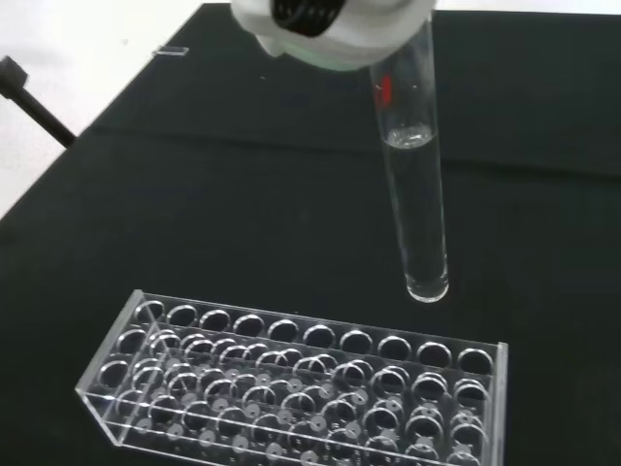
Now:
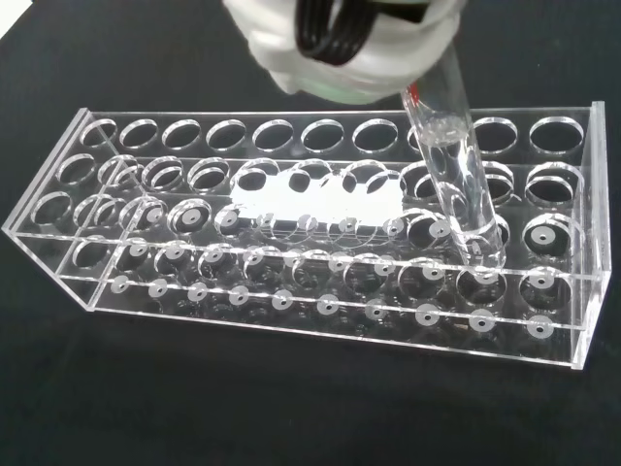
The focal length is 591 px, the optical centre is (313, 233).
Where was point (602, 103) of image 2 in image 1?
[505, 344]
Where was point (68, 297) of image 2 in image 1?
[100, 433]
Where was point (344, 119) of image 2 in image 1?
[334, 327]
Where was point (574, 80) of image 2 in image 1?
[493, 292]
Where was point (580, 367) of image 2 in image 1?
out of view
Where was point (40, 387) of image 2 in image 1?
out of view
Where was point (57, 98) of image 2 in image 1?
[89, 248]
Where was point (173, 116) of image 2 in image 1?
[207, 306]
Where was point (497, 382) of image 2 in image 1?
out of view
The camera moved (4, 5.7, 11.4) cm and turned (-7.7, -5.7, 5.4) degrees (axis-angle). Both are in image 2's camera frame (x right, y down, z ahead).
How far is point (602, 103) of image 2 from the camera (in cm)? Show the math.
Same point in image 1: (505, 344)
Lens distortion: small
With the camera's turn undone = (505, 344) rotated by (7.7, 5.7, -5.4) degrees = (575, 244)
Shift in y = 244 - 103 = 141 px
Pixels from centre = 244 - 233 = 11 px
Depth = (focal length * move down - pixels from centre * move ahead) / shift = (591 * 5.7 - 11 * 11.4) / 141 = (3368.7 - 125.4) / 141 = 3243.3 / 141 = 23.0 cm
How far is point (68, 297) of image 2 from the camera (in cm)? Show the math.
Same point in image 1: (100, 433)
Lens distortion: small
With the camera's turn undone = (100, 433) rotated by (7.7, 5.7, -5.4) degrees = (185, 359)
Shift in x = 185 - 68 = 117 px
Pixels from centre = 185 - 313 = -128 px
Depth = (focal length * move right - pixels from centre * move ahead) / shift = (591 * 4 - (-128) * 11.4) / 117 = (2364 - (-1459.2)) / 117 = 3823.2 / 117 = 32.7 cm
